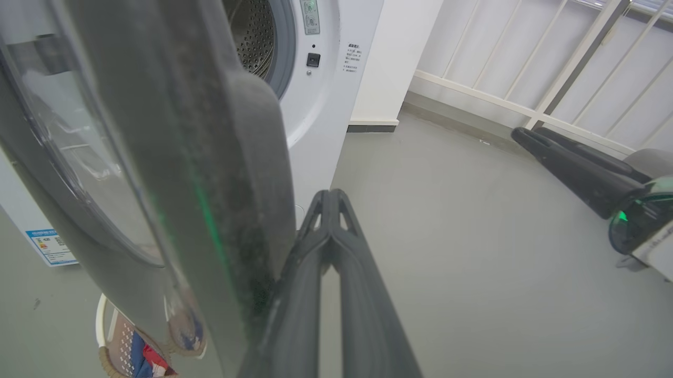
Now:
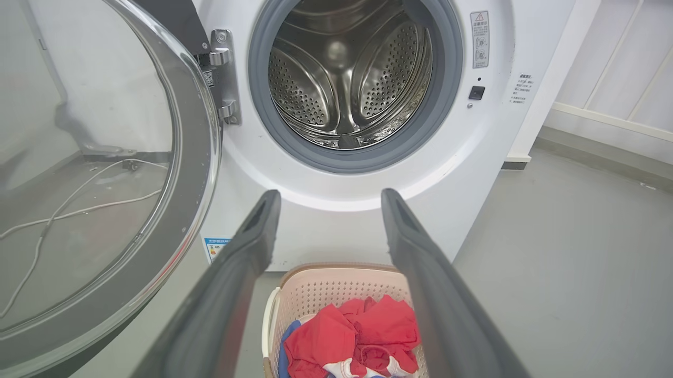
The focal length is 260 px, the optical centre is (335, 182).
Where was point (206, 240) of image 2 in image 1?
[29, 234]
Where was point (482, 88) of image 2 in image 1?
[318, 55]
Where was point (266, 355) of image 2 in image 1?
[102, 344]
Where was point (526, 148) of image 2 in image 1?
[393, 113]
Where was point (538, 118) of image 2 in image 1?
[401, 85]
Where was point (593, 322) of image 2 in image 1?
[431, 252]
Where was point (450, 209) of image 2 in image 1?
[307, 173]
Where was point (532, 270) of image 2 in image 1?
[390, 218]
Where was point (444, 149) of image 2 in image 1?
[292, 115]
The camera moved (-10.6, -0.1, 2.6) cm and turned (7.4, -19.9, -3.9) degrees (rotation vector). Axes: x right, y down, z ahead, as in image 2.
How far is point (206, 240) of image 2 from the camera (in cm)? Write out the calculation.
Match in image 1: (29, 234)
Lens distortion: too large to triangulate
Depth: about 57.0 cm
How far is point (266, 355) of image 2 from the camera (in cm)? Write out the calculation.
Match in image 1: (102, 344)
Lens distortion: too large to triangulate
Depth: about 36.8 cm
